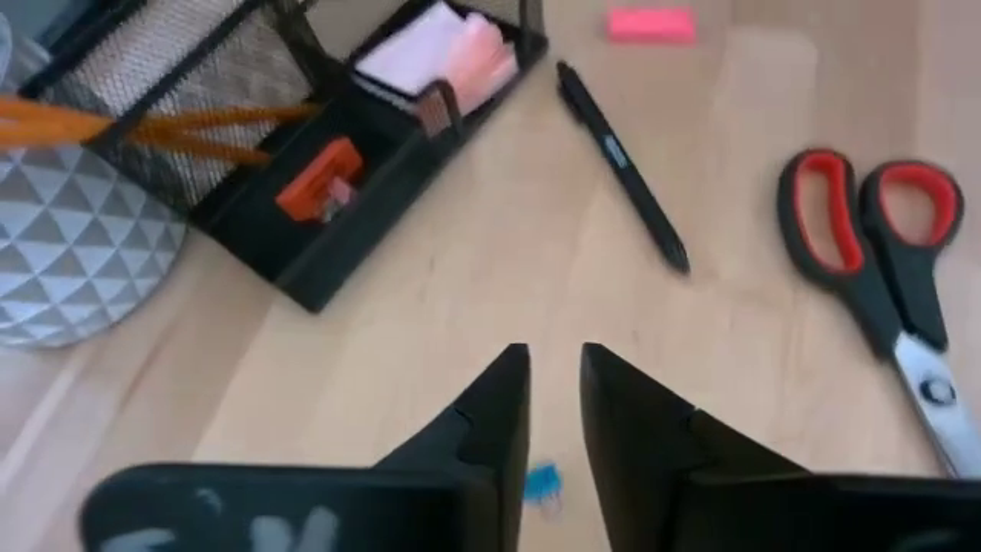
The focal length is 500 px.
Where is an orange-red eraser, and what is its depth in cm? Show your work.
Position in the image: (635, 23)
Endpoints: (607, 26), (695, 26)
Apparent size = 695 − 607 = 88 px
Physical size ≈ 5.0 cm
Depth = focal length × physical size ÷ apparent size = 500 × 5.0 ÷ 88 = 28.4 cm
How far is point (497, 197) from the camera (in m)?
0.257
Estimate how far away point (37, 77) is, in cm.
19.0
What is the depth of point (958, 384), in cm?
19.1
